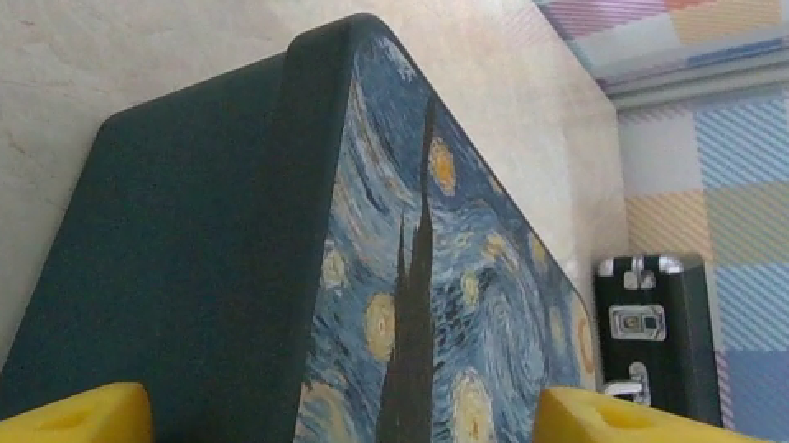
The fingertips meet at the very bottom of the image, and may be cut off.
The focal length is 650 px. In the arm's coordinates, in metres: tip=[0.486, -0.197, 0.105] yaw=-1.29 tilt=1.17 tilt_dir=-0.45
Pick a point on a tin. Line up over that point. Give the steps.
Tin: at (218, 277)
Going straight down, the gripper lands at: (324, 424)
Error right in the picture: about -0.004 m
Error up in the picture: about 0.022 m
Picture right, in the arm's axes = (cos(yaw), sin(yaw)) = (cos(-1.29), sin(-1.29)) = (0.277, -0.961)
Picture up, in the arm's axes = (-sin(yaw), cos(yaw)) = (0.961, 0.277)
Move = error right * picture right + error up * picture up = -0.004 * (0.277, -0.961) + 0.022 * (0.961, 0.277) = (0.020, 0.010) m
New position = tip + move = (0.486, -0.197) + (0.020, 0.010) = (0.506, -0.187) m
Length of the move = sqrt(0.020^2 + 0.010^2) = 0.022 m
Already lined up (within 0.02 m)? 0.022 >= 0.02, so no
